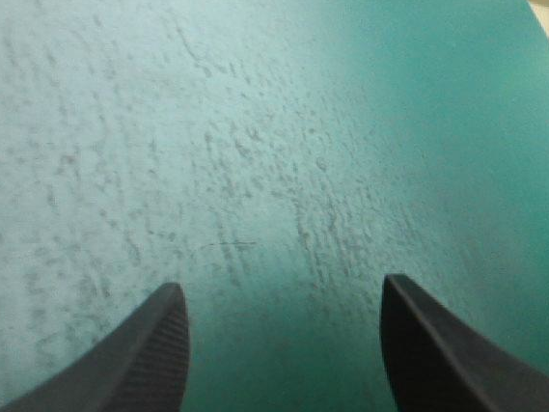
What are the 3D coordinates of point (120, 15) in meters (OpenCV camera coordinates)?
(-0.084, -0.103, 0.258)

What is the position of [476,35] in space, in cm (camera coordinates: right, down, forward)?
(24.1, -20.5, 56.7)

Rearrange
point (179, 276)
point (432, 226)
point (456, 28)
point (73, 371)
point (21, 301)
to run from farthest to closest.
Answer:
point (456, 28), point (432, 226), point (179, 276), point (21, 301), point (73, 371)

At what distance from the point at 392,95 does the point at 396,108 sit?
13mm

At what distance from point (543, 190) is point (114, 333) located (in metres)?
0.497

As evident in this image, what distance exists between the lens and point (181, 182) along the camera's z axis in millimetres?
236

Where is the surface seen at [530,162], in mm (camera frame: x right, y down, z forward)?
(265, -45, 496)

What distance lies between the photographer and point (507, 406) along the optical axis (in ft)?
0.215

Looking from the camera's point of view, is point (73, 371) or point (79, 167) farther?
point (79, 167)

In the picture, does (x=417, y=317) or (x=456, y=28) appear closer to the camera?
(x=417, y=317)

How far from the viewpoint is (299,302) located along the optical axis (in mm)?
248

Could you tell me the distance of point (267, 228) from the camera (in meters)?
0.256

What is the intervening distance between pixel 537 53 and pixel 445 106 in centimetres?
35.5

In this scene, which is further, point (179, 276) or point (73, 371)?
point (179, 276)

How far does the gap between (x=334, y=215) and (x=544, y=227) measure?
26.9 centimetres

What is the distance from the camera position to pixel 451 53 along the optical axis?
49.6cm

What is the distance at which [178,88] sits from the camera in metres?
0.260

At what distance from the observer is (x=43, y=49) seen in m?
0.223

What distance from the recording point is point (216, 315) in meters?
0.218

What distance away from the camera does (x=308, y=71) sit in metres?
0.336

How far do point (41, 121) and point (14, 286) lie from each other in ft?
0.240

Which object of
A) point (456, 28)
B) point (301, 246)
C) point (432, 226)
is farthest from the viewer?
point (456, 28)

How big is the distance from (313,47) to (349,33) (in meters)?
0.059
